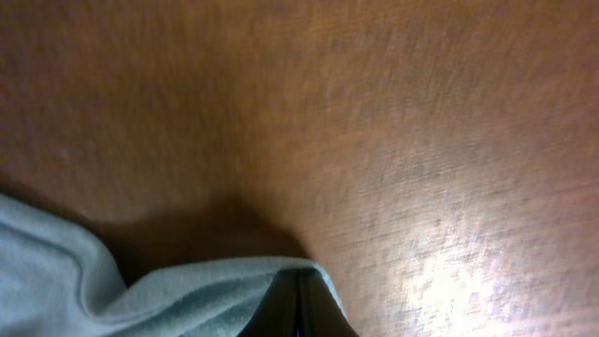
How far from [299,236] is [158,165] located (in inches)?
1.96

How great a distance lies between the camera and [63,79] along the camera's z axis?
8.8cm

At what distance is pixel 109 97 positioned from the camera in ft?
0.29

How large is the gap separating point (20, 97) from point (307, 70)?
85mm

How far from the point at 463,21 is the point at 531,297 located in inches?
3.84

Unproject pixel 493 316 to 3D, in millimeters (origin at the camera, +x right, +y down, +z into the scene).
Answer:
(71, 54, 108)

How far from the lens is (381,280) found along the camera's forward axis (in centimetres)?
10.3

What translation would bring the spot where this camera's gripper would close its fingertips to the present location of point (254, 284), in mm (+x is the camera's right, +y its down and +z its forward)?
(-13, 2, 1)

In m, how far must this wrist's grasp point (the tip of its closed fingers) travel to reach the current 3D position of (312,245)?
0.01

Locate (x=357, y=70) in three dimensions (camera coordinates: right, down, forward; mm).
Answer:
(18, -29, 91)

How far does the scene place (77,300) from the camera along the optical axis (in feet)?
0.31

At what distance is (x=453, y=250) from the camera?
103 millimetres

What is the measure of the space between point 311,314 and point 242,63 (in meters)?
0.07

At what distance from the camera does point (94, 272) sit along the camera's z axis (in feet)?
0.31

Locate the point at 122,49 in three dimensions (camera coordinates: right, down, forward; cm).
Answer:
(-5.1, -3.4, 8.7)

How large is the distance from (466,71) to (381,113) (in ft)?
0.10

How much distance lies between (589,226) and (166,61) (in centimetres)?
14.9

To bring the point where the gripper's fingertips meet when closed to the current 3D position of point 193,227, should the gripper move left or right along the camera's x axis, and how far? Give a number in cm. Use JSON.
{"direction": "left", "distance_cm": 3.3}

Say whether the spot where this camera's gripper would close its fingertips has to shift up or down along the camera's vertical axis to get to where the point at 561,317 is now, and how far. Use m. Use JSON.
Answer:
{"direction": "down", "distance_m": 0.020}

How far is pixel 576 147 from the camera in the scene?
99 millimetres

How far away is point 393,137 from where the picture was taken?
9.5 centimetres

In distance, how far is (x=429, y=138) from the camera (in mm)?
96
